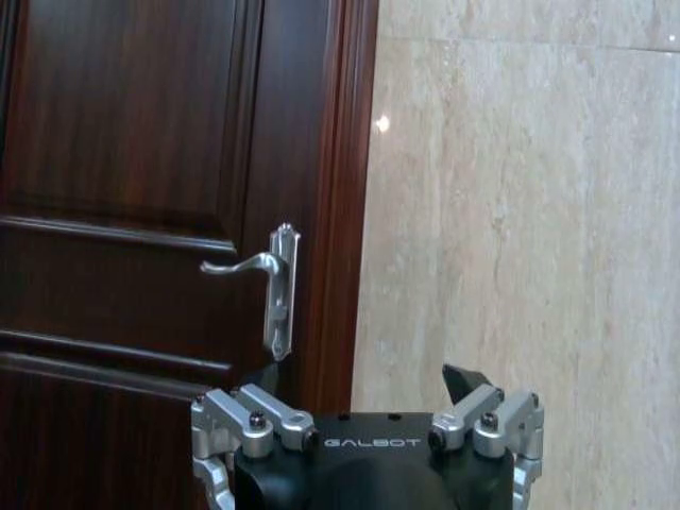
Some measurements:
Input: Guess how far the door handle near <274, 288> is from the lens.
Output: 487 millimeters
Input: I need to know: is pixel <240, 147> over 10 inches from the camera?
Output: Yes
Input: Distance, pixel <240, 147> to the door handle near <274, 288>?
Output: 174 millimeters
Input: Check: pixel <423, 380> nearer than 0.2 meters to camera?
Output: No
